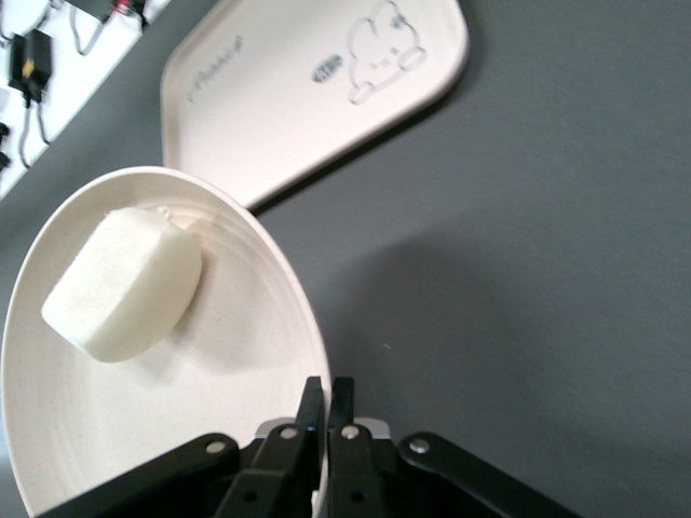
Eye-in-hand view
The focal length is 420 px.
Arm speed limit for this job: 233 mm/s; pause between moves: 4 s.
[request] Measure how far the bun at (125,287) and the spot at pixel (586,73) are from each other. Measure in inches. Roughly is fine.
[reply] 9 inches.
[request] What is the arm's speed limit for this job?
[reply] The arm's speed limit is 233 mm/s.
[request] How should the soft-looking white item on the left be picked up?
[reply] Gently, without squeezing it hard
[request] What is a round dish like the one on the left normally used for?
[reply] Holding or serving food
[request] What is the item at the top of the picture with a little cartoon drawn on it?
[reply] A pale rectangular tray
